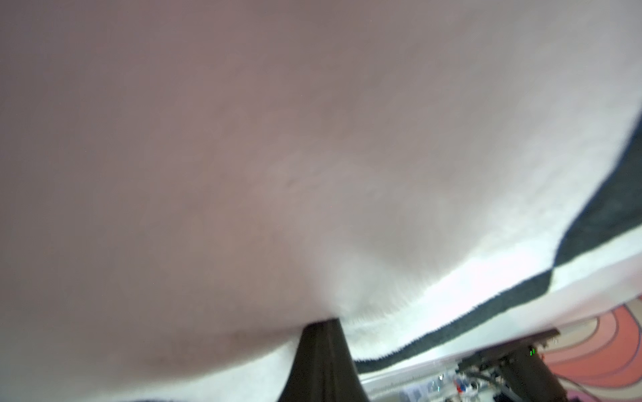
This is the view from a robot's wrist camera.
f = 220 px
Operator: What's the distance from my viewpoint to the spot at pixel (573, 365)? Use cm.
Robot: 51.4 centimetres
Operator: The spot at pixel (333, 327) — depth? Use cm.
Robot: 8.2 centimetres
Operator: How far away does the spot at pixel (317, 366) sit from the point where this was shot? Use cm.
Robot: 6.5 centimetres
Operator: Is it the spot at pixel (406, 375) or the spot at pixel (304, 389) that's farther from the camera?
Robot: the spot at pixel (406, 375)
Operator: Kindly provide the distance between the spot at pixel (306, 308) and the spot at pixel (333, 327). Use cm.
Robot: 1.2 centimetres
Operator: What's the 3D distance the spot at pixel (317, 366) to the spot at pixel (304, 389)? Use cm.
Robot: 0.8 centimetres
